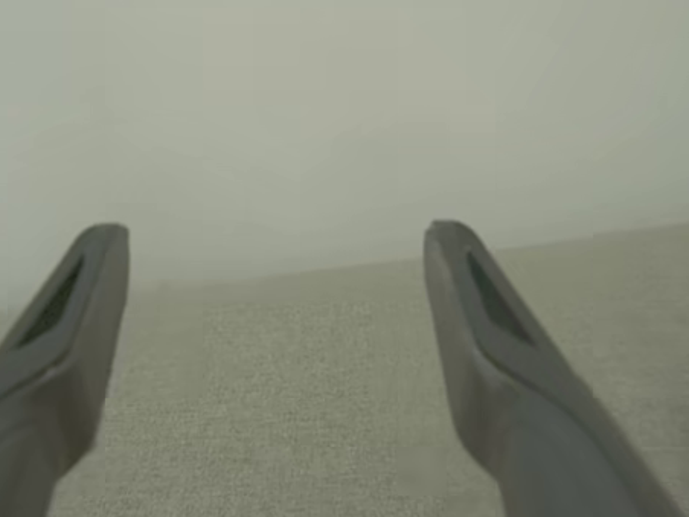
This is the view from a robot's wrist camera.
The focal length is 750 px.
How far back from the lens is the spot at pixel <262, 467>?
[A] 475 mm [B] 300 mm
[B] 300 mm
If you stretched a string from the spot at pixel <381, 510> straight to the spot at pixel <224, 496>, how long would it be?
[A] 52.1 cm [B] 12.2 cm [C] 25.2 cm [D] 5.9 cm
[D] 5.9 cm
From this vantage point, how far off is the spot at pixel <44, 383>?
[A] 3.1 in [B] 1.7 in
[A] 3.1 in
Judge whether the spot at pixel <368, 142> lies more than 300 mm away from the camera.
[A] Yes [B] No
[A] Yes
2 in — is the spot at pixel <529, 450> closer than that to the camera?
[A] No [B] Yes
[A] No
